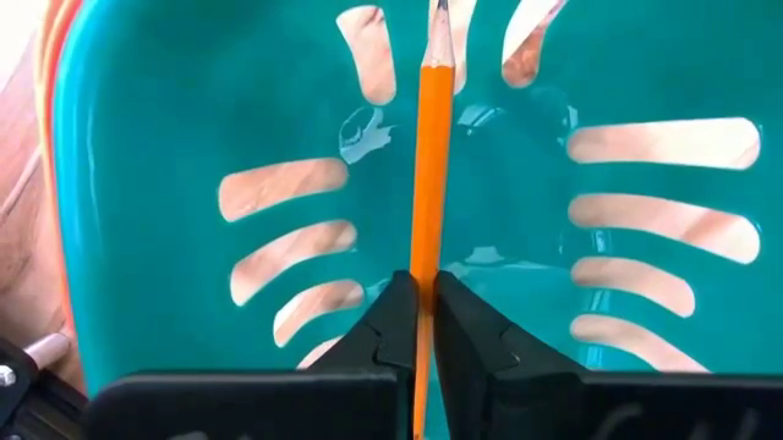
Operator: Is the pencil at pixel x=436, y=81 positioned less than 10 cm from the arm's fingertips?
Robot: Yep
